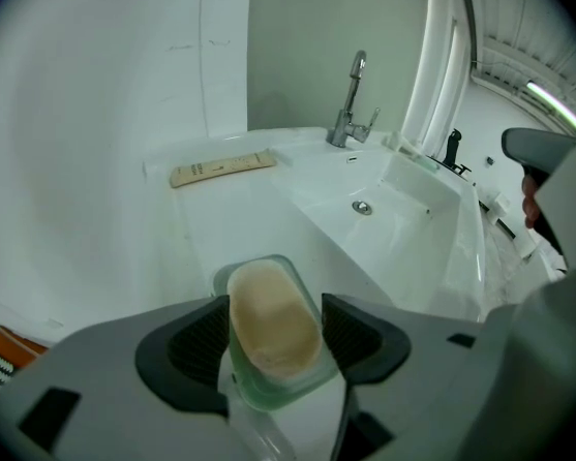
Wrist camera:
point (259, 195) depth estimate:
24.2 centimetres.
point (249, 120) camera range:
46.7 centimetres.
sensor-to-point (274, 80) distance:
40.1 centimetres.
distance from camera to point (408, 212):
47.2 centimetres.
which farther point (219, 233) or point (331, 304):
Point (219, 233).
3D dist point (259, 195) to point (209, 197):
7.9 centimetres.
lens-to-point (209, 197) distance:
22.3 centimetres.
